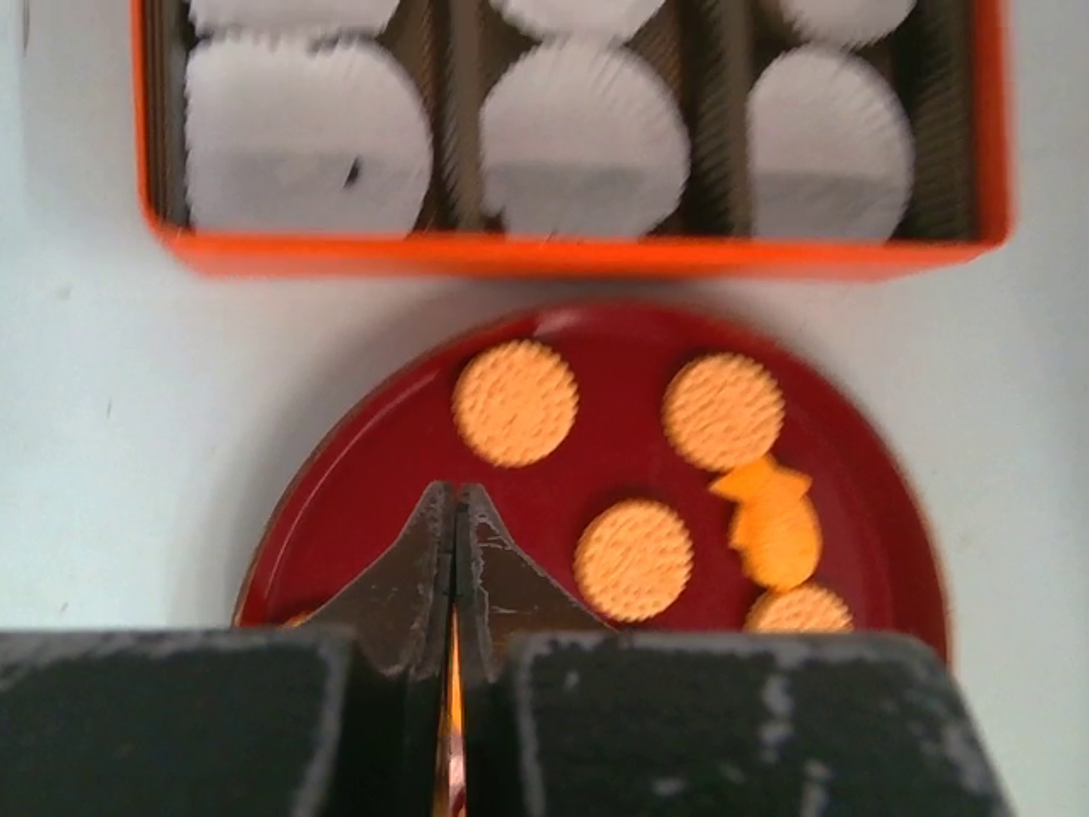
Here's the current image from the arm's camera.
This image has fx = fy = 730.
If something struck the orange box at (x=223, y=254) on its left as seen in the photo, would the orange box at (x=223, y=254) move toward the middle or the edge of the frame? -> the middle
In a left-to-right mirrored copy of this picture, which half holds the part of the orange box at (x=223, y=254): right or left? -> right
